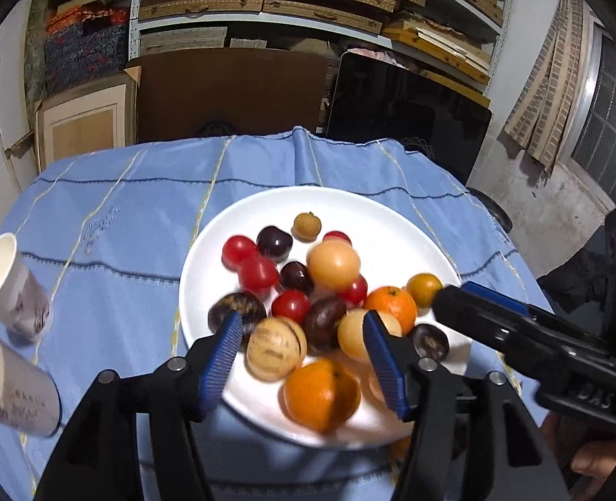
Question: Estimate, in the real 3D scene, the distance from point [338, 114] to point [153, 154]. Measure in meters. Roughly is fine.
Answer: Approximately 0.89m.

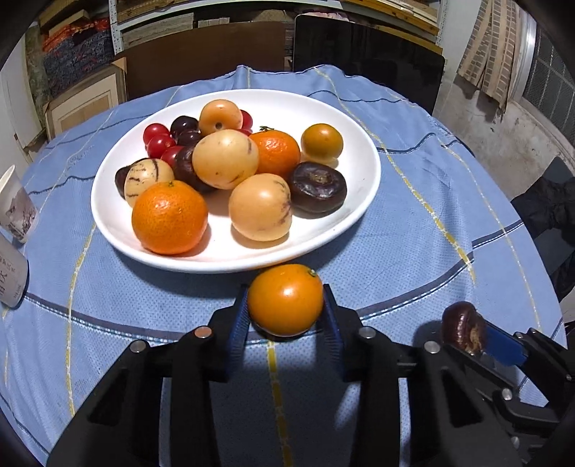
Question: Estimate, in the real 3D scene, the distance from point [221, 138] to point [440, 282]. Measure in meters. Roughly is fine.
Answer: Approximately 0.18m.

